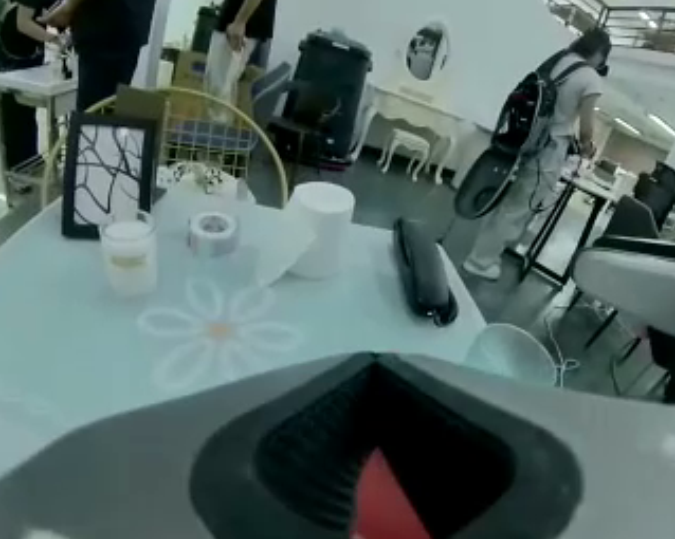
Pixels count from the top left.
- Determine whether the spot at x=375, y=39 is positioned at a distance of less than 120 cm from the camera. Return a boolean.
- False
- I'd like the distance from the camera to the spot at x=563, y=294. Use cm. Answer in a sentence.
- From the viewpoint of this photo, the spot at x=563, y=294 is 189 cm away.
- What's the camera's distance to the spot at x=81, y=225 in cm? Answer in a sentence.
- The spot at x=81, y=225 sits 34 cm from the camera.
